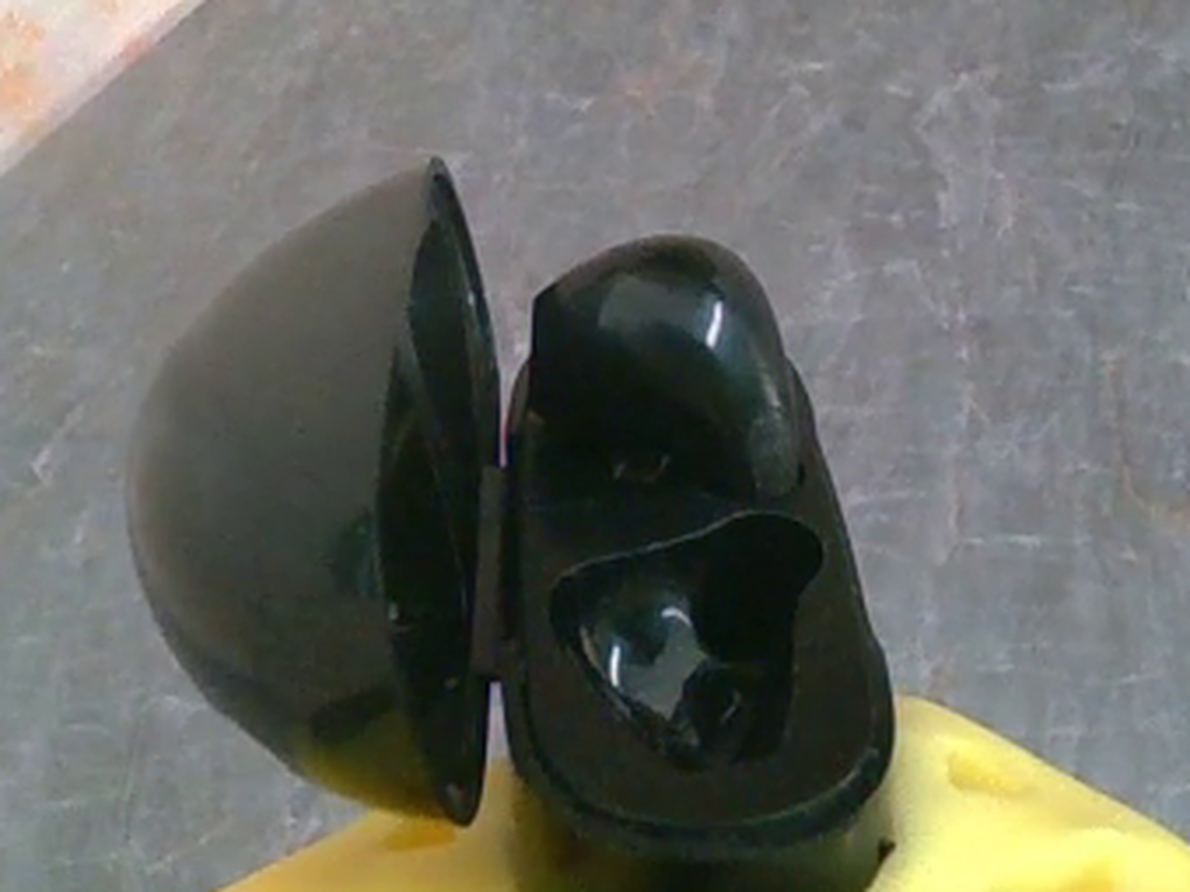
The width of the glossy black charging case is 4.7 cm.
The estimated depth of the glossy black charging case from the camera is 6.3 cm.
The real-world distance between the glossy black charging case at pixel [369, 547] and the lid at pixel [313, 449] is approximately 0.7 cm.
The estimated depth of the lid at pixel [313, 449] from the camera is 6.8 cm.
